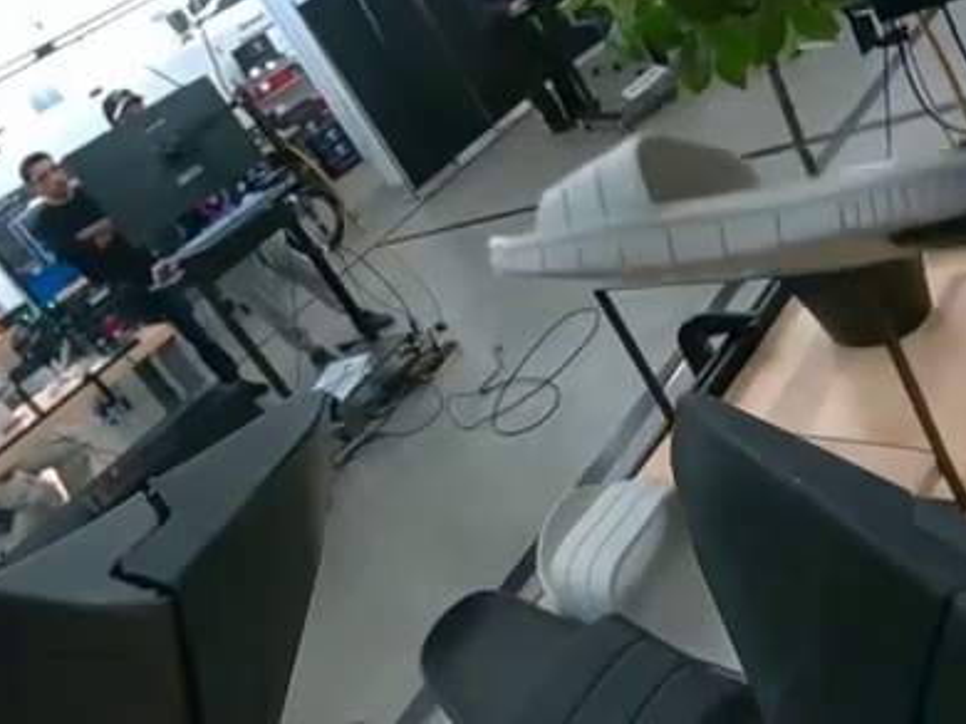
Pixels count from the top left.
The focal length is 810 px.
Prompt: tcp to the white shoe at [662, 214] along the approach axis, how far
(in centimeters)
Response: 23.5

Prompt: lateral delta fingertips to the white shoe at [662, 214]
(in centimeters) Positive means right.
Response: 8.8

